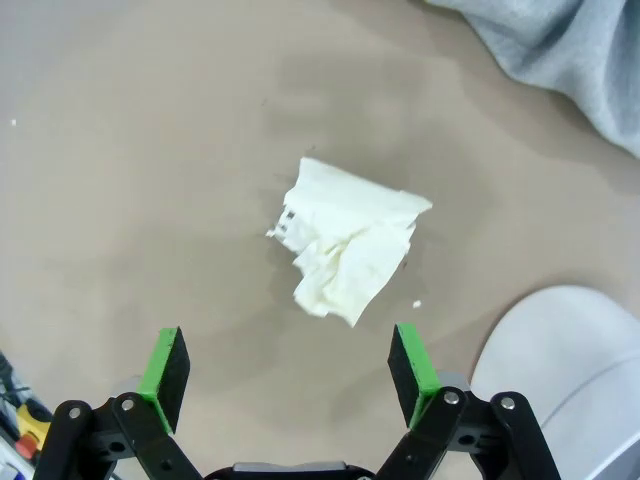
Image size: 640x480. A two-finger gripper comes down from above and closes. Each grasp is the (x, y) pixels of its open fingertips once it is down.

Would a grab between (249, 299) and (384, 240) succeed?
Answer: No

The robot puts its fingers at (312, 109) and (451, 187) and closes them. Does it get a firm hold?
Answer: No

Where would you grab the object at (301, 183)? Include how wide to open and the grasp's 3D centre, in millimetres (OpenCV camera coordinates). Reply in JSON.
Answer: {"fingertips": [[263, 222], [415, 248]], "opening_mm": 89, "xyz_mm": [11, -7, 206]}

